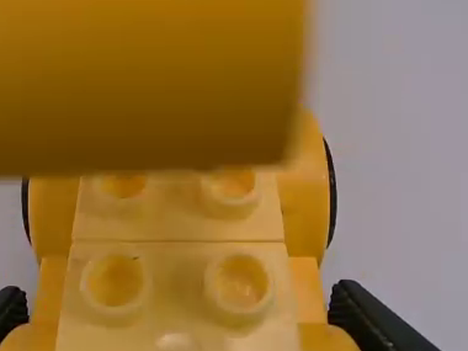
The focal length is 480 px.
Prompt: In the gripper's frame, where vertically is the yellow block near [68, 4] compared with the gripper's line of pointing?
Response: The TCP, moving up or down in the tool frame to center on the yellow block near [68, 4], needs to go 0.066 m up.

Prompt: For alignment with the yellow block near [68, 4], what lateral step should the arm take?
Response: To be in line with the yellow block near [68, 4], the fingertips should slide 0.008 m to the left.

